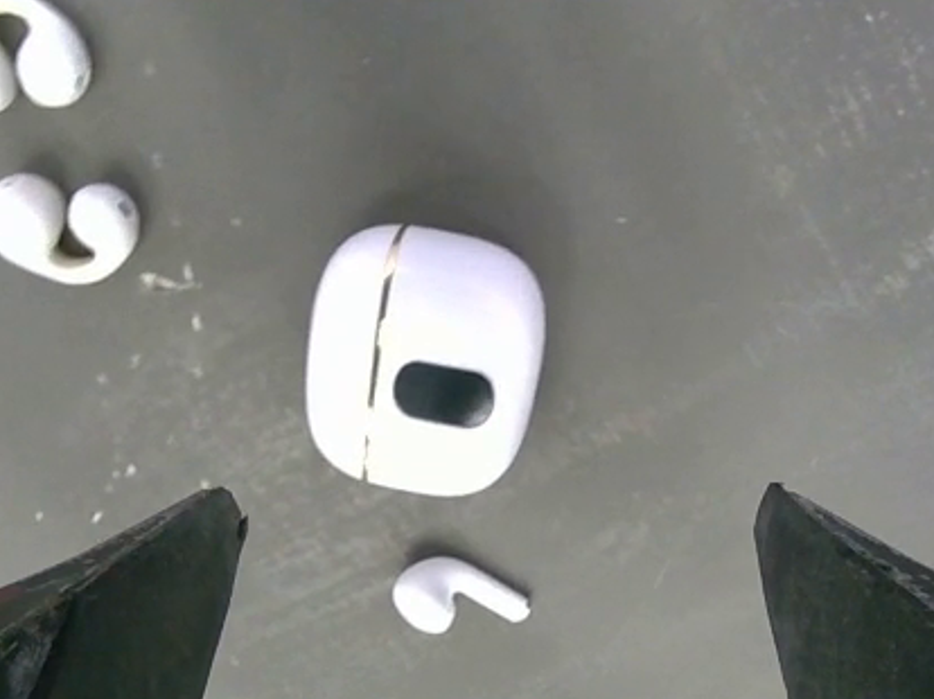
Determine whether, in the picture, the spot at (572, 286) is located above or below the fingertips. above
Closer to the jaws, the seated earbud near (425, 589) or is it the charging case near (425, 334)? charging case
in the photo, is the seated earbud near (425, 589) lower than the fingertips yes
